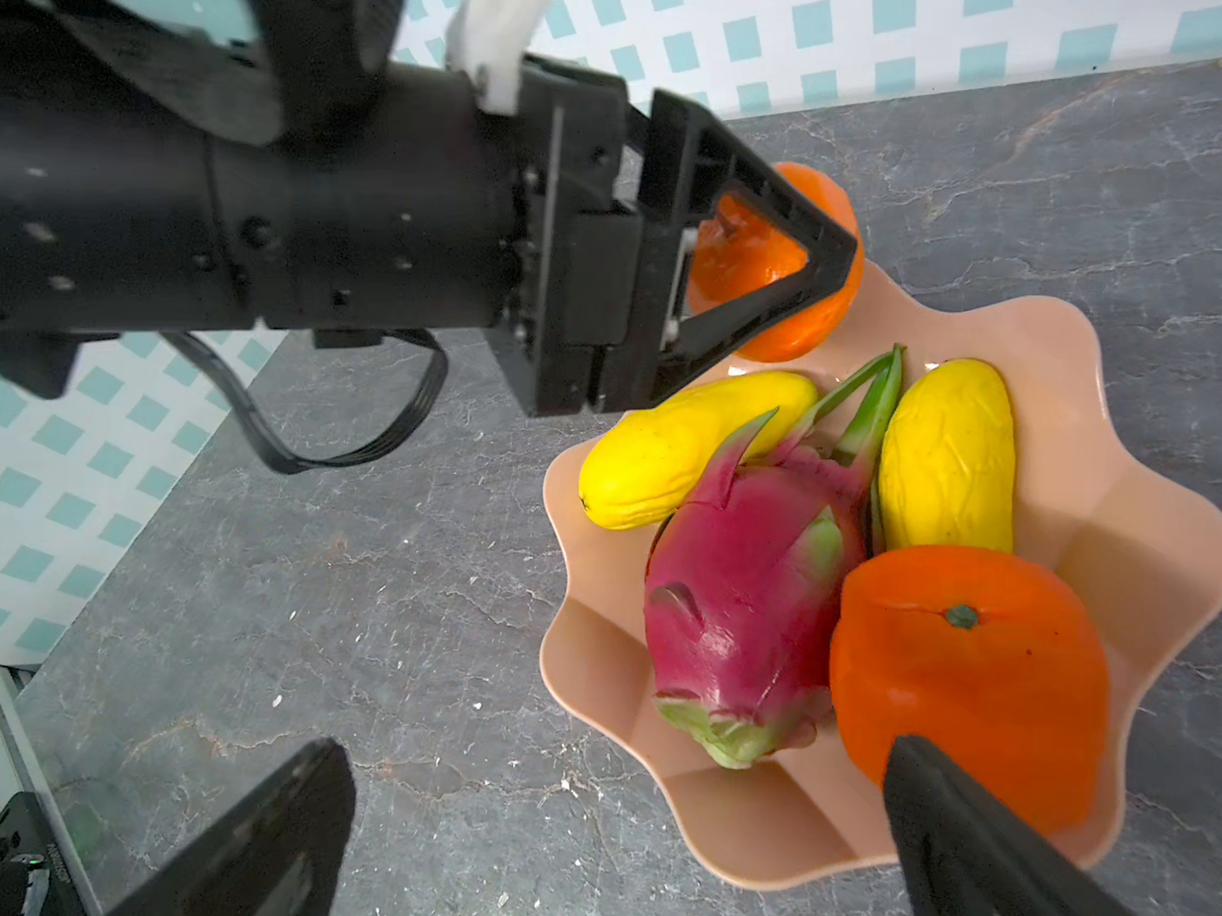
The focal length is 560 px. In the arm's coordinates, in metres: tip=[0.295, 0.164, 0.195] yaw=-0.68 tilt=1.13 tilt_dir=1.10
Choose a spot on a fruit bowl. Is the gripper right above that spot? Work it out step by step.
Fruit bowl: pixel (784, 822)
Where the gripper would land: (763, 828)
Gap right in the picture ≈ 0.007 m
Gap up in the picture ≈ 0.001 m
Picture right, in the arm's axes = (cos(yaw), sin(yaw)) = (cos(-0.68), sin(-0.68)) = (0.778, -0.629)
Picture up, in the arm's axes = (-sin(yaw), cos(yaw)) = (0.629, 0.778)
Move = gap right * picture right + gap up * picture up = 0.007 * (0.778, -0.629) + 0.001 * (0.629, 0.778) = (0.006, -0.004) m
Goal = tip + move = (0.295, 0.164) + (0.006, -0.004) = (0.301, 0.160) m
Length of the move = sqrt(0.006^2 + (-0.004)^2) = 0.007 m
Lined up (within 0.02 m)? 0.007 < 0.02, so yes
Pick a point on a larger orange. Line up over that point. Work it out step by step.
Larger orange: pixel (968, 652)
Where the gripper would land: (763, 828)
Gap right in the picture ≈ 0.069 m
Gap up in the picture ≈ 0.031 m
Picture right, in the arm's axes = (cos(yaw), sin(yaw)) = (cos(-0.68), sin(-0.68)) = (0.778, -0.629)
Picture up, in the arm's axes = (-sin(yaw), cos(yaw)) = (0.629, 0.778)
Move = gap right * picture right + gap up * picture up = 0.069 * (0.778, -0.629) + 0.031 * (0.629, 0.778) = (0.073, -0.019) m
Goal = tip + move = (0.295, 0.164) + (0.073, -0.019) = (0.368, 0.145) m
Length of the move = sqrt(0.073^2 + (-0.019)^2) = 0.075 m
Already lined up (within 0.02 m)? 0.075 >= 0.02, so no
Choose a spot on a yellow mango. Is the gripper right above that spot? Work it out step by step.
Yellow mango: pixel (645, 461)
Where the gripper would land: (763, 828)
Gap right in the picture ≈ -0.029 m
Gap up in the picture ≈ 0.134 m
Picture right, in the arm's axes = (cos(yaw), sin(yaw)) = (cos(-0.68), sin(-0.68)) = (0.778, -0.629)
Picture up, in the arm's axes = (-sin(yaw), cos(yaw)) = (0.629, 0.778)
Move = gap right * picture right + gap up * picture up = -0.029 * (0.778, -0.629) + 0.134 * (0.629, 0.778) = (0.062, 0.122) m
Goal = tip + move = (0.295, 0.164) + (0.062, 0.122) = (0.357, 0.286) m
Length of the move = sqrt(0.062^2 + 0.122^2) = 0.137 m
Lined up (within 0.02 m)? 0.137 >= 0.02, so no
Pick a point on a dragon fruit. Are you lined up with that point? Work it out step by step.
Dragon fruit: pixel (761, 541)
Where the gripper would land: (763, 828)
Gap right in the picture ≈ 0.020 m
Gap up in the picture ≈ 0.080 m
Picture right, in the arm's axes = (cos(yaw), sin(yaw)) = (cos(-0.68), sin(-0.68)) = (0.778, -0.629)
Picture up, in the arm's axes = (-sin(yaw), cos(yaw)) = (0.629, 0.778)
Move = gap right * picture right + gap up * picture up = 0.020 * (0.778, -0.629) + 0.080 * (0.629, 0.778) = (0.066, 0.050) m
Goal = tip + move = (0.295, 0.164) + (0.066, 0.050) = (0.361, 0.214) m
Length of the move = sqrt(0.066^2 + 0.050^2) = 0.083 m
Lined up (within 0.02 m)? 0.083 >= 0.02, so no
